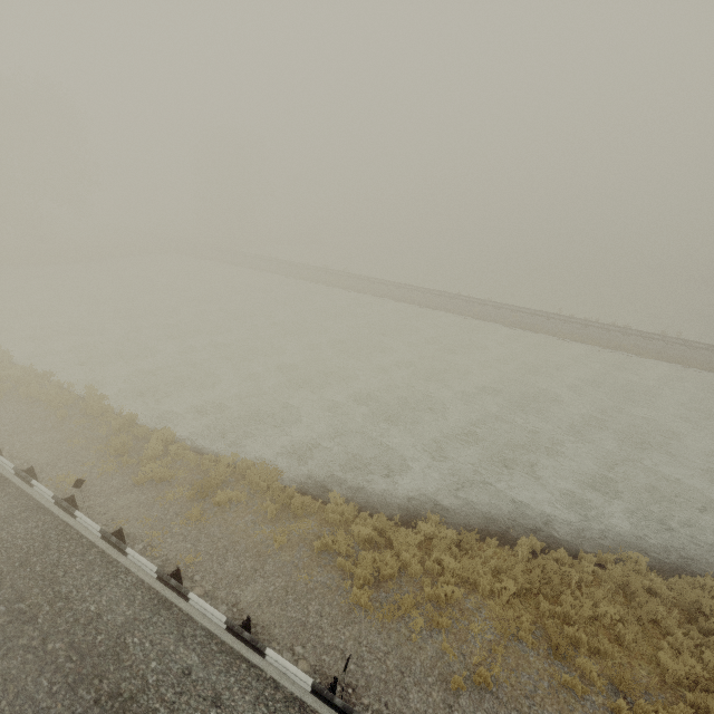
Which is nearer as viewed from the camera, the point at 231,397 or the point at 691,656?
the point at 691,656

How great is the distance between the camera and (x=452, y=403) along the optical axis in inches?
727

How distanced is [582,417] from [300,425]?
14.2m

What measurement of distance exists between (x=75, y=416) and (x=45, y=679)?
9788 millimetres

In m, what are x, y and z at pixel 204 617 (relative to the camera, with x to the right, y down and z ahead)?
(-3.30, 5.65, 7.74)

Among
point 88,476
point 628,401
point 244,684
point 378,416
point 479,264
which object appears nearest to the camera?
point 244,684

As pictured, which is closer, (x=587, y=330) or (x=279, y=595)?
(x=279, y=595)

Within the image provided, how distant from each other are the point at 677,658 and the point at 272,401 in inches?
599

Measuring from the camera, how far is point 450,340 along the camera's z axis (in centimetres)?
2739

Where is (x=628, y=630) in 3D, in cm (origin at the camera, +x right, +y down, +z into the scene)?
(635, 640, 834)

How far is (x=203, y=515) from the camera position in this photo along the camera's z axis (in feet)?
33.7

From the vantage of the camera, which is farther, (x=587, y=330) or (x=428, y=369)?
(x=587, y=330)

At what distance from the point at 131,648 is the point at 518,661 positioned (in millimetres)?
7980

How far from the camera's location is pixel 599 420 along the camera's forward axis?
1806cm

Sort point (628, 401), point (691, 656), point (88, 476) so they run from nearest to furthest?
1. point (691, 656)
2. point (88, 476)
3. point (628, 401)

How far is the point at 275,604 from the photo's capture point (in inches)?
325

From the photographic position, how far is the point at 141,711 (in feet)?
20.5

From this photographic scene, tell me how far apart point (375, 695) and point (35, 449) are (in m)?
12.9
